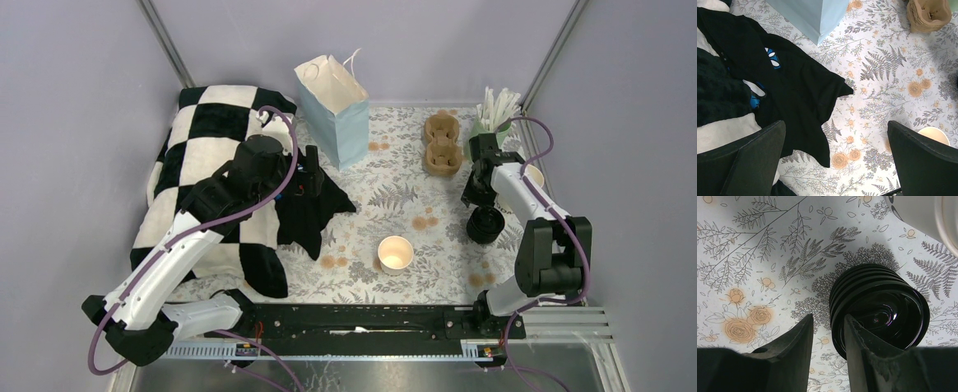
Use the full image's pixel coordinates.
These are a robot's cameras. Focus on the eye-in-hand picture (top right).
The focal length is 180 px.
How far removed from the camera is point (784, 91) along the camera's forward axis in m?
0.38

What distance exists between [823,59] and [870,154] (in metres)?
0.28

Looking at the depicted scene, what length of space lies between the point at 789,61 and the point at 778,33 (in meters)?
0.11

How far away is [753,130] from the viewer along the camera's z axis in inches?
13.65

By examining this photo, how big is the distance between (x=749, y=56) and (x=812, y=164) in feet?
0.91

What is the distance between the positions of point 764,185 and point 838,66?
39.8 centimetres

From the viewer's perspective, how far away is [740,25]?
37.7 cm

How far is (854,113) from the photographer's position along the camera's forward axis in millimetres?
457

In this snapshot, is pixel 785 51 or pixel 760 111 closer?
pixel 760 111

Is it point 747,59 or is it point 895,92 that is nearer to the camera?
point 747,59

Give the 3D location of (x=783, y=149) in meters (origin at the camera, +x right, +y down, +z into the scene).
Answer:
(-0.097, 0.115, 0.399)

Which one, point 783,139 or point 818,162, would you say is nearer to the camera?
point 783,139

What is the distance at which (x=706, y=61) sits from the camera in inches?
12.37

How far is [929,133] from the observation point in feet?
1.20

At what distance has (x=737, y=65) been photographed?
1.197 ft

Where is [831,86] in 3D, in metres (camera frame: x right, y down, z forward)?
(0.011, -0.026, 0.405)

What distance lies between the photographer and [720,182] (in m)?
0.07
